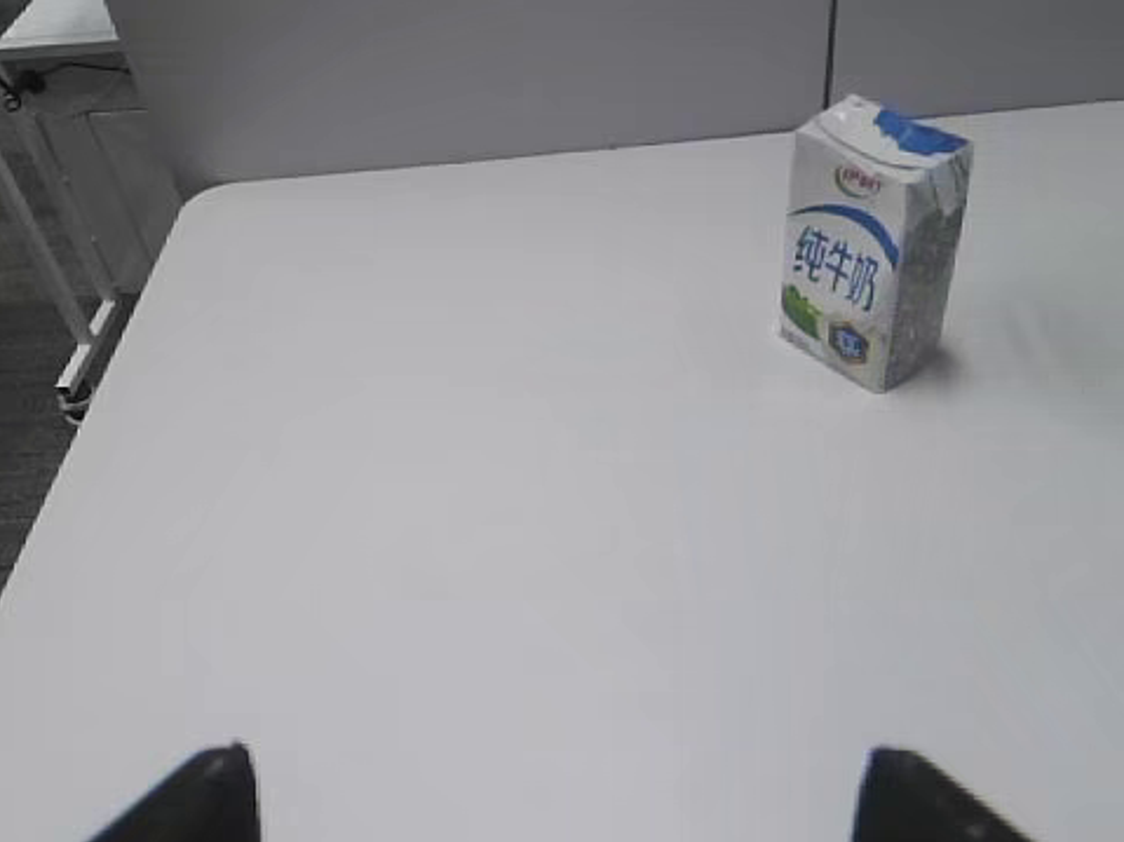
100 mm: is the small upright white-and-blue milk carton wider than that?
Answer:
No
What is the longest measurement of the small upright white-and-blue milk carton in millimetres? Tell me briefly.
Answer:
Somewhere around 110 mm.
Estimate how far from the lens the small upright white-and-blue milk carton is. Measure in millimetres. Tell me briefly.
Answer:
The small upright white-and-blue milk carton sits about 444 mm away.
